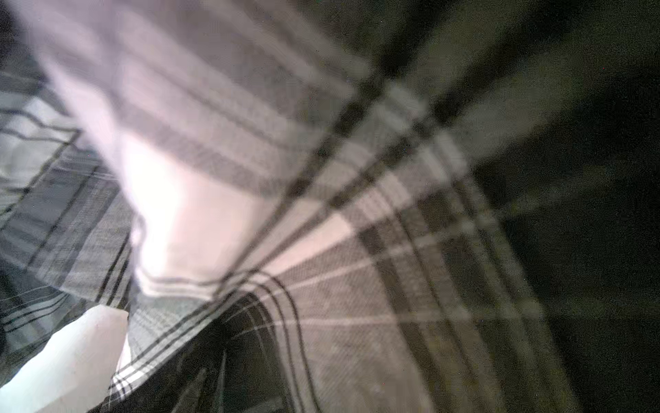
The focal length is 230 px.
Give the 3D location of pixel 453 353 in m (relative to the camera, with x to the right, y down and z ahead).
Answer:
(0.026, 0.030, 0.048)

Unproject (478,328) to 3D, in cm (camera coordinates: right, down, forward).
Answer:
(3.1, 2.4, 4.8)

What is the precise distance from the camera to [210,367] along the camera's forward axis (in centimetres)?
8.5

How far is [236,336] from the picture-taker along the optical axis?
0.249 ft

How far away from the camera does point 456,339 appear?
49 millimetres

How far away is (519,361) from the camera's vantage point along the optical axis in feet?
0.15

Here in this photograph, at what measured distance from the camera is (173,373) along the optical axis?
6.8 centimetres

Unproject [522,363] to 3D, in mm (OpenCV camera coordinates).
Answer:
(37, 29, 45)

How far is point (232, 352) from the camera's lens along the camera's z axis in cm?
7.5

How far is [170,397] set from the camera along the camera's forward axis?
2.57 inches

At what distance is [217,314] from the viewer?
0.268 feet

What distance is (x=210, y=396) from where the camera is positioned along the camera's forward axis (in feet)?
0.27
